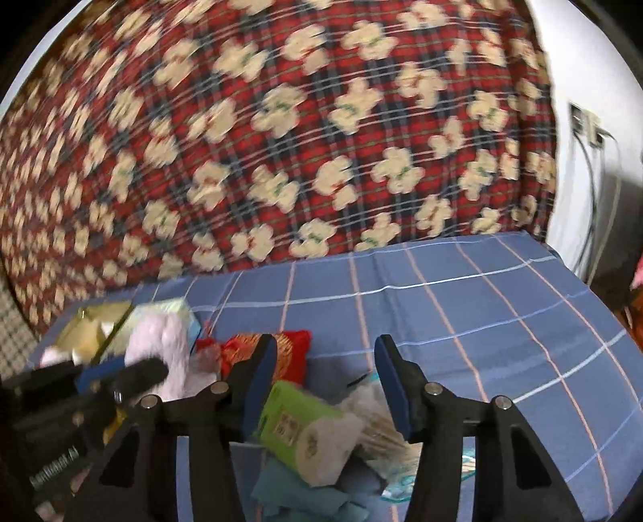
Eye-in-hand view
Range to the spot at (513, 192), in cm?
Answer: The camera is 33.5 cm from the spot at (513, 192).
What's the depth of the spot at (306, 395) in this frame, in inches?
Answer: It's roughly 5.5 in from the lens.
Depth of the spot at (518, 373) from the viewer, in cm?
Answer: I'd estimate 15.9 cm.
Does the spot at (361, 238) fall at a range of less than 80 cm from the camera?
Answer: yes
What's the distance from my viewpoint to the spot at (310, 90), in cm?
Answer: That's 26.3 cm.
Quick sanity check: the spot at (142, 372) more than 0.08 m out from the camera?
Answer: yes
